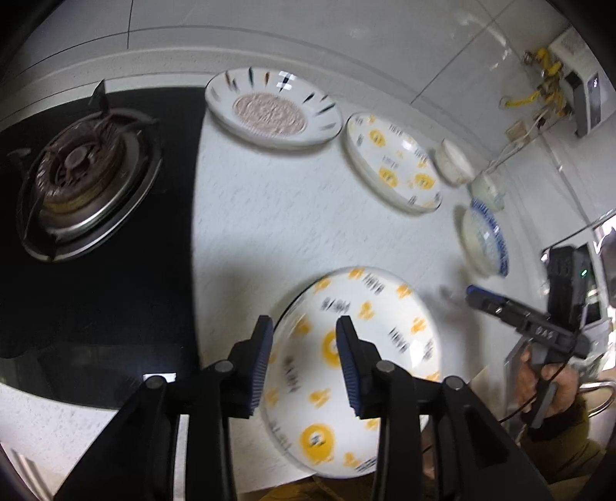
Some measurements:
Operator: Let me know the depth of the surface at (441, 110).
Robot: 42.4cm
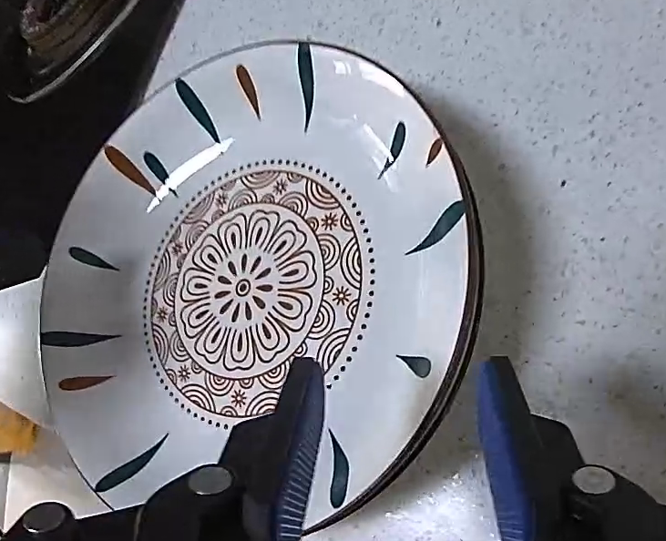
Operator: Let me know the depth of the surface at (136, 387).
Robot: 22.6cm
